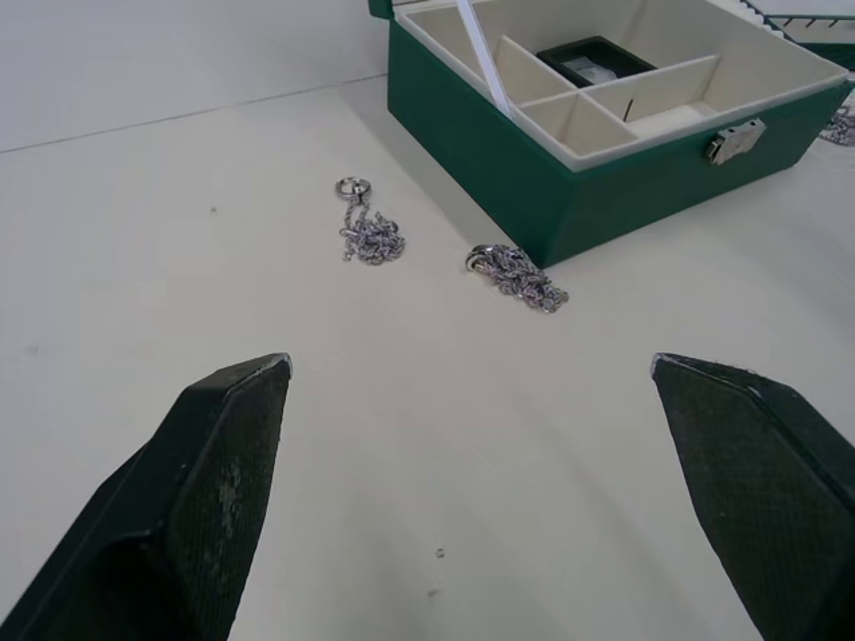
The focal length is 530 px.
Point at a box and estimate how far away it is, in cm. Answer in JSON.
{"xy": [592, 163], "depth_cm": 23.3}
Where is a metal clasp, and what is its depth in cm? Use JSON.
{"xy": [735, 140], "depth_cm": 26.8}
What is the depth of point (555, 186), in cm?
23.7
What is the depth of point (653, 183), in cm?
26.8
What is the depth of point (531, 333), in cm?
24.1
